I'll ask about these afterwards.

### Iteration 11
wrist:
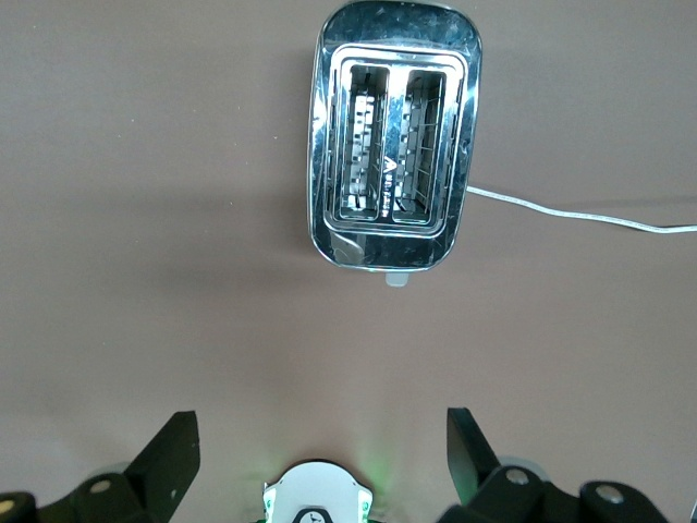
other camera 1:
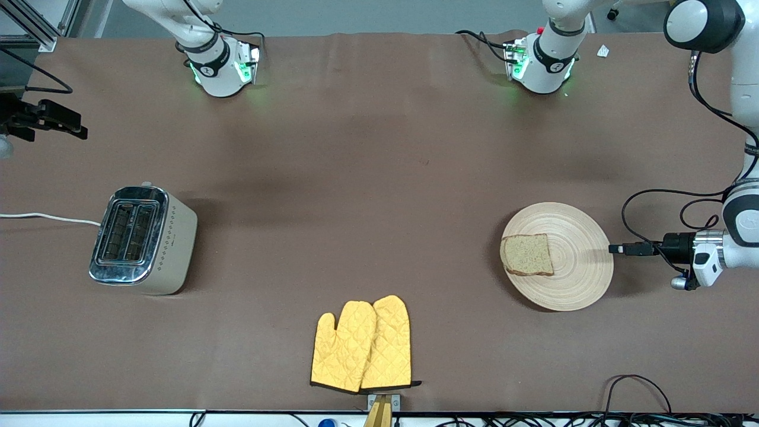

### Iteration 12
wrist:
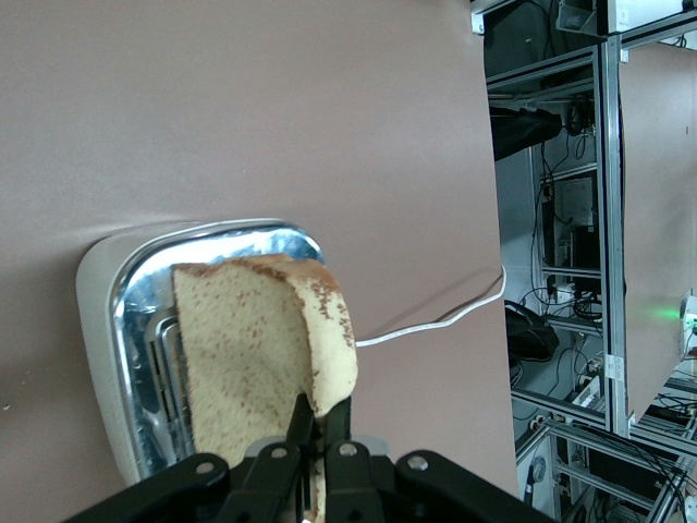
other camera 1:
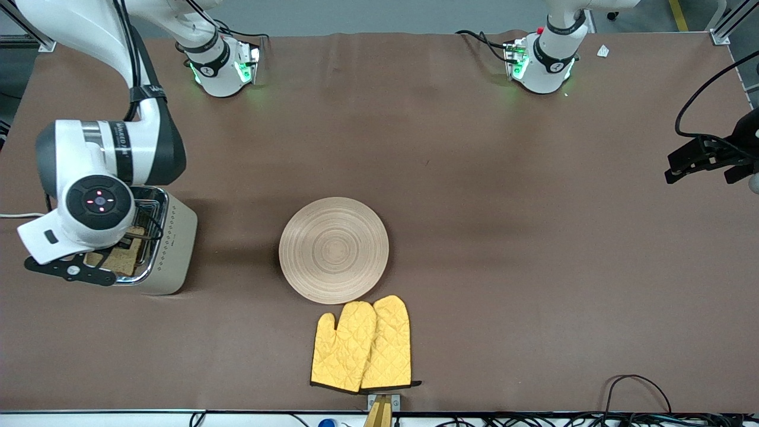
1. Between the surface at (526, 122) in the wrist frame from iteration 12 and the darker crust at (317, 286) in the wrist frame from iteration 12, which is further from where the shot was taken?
surface at (526, 122) in the wrist frame from iteration 12
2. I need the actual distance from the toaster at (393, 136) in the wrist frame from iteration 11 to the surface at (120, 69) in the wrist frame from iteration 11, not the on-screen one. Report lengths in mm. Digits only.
391
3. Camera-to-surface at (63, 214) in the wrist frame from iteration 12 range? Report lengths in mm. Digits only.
360
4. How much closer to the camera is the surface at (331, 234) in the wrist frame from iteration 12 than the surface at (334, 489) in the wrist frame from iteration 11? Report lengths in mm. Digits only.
144
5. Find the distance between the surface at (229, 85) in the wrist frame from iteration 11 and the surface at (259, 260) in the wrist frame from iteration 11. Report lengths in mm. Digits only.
239
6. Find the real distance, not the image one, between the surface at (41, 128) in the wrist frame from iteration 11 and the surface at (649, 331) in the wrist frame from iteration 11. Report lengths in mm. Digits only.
926
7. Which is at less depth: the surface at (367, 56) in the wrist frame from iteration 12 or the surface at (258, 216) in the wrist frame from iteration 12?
surface at (258, 216) in the wrist frame from iteration 12
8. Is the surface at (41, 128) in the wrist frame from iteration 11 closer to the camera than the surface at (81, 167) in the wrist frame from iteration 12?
No.
